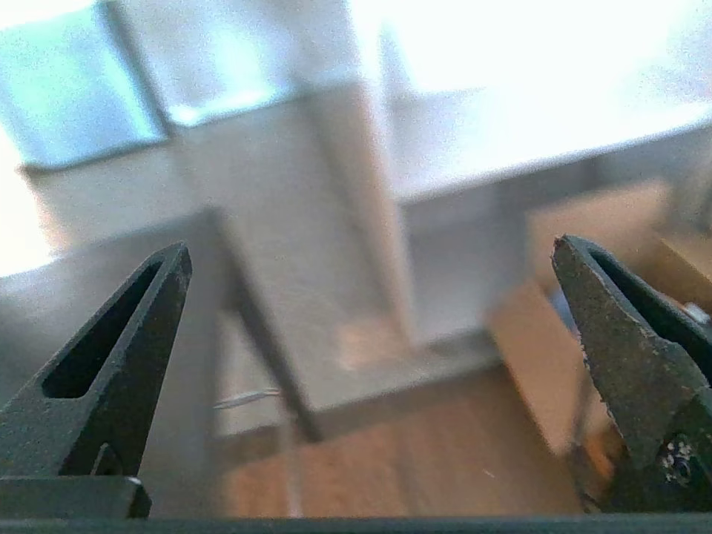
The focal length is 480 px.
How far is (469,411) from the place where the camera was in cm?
90.3

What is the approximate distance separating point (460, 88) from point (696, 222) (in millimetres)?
466

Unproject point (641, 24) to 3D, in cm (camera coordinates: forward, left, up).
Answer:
(82.4, -48.7, 41.5)

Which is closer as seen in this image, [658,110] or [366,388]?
[658,110]

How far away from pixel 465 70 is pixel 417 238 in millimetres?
373

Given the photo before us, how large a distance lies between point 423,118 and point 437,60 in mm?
112

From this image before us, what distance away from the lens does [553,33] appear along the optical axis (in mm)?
867

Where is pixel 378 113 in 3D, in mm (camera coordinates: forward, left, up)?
(586, -27, 189)

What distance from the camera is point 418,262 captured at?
41.10 inches

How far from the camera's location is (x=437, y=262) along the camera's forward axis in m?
1.036

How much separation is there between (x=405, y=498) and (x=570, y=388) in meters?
0.339

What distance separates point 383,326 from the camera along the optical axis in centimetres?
107.8

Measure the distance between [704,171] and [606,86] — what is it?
210 mm

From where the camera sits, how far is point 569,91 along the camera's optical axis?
0.842 m

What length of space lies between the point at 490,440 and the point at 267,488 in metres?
0.413

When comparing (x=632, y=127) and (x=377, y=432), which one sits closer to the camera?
(x=632, y=127)

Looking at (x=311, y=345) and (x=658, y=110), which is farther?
(x=311, y=345)

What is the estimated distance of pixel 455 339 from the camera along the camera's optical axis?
884 millimetres

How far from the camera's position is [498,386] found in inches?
36.64

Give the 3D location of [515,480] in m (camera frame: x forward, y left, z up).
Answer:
(0.800, -0.267, -0.357)

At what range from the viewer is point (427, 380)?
96.3cm
